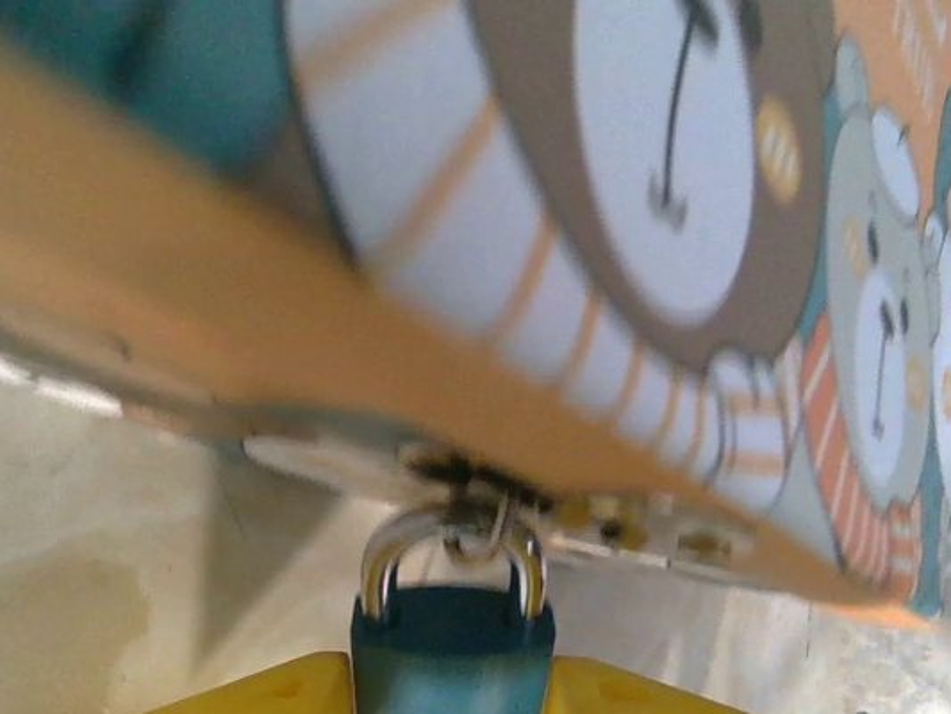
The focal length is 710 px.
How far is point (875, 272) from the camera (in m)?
0.07
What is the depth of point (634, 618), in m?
0.18
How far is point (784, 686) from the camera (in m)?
0.25
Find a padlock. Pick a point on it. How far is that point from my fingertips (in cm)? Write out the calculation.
Where the fingertips would meet: pixel (451, 690), depth ≈ 9.4 cm
Padlock: pixel (450, 659), depth ≈ 8.6 cm
Forward = object depth − fingertip depth = 8.6 − 9.4 = -0.8 cm
Right of the fingertips ≈ 0.0 cm
Down from the fingertips ≈ -0.7 cm
Distance = √(forward² + right² + down²) = √((-0.8)² + 0.0² + (-0.7)²) = 1.1 cm
